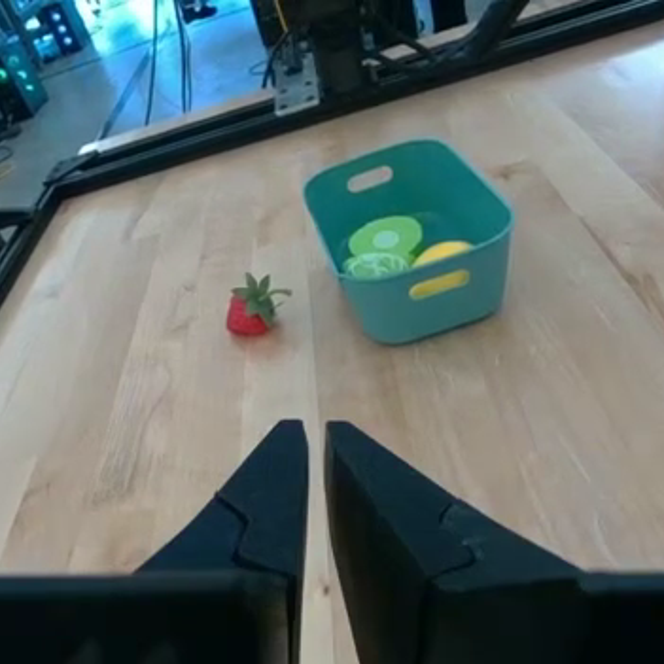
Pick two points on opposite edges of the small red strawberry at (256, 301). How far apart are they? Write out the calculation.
True size ~ 4.3 cm
Edges: (238, 333), (270, 277)
Apparent size = sqrt((270 - 238)**2 + (333 - 277)**2) = 64 px
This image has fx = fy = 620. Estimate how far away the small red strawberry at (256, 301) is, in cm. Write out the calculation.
Distance = focal length * true size / apparent size = 620 * 4.3 / 64 = 41.7 cm
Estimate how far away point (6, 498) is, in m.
0.378
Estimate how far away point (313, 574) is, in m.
0.276
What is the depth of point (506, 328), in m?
0.351
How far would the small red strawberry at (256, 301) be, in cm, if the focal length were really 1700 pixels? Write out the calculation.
Distance = focal length * true size / apparent size = 1700 * 4.3 / 64 = 114.2 cm
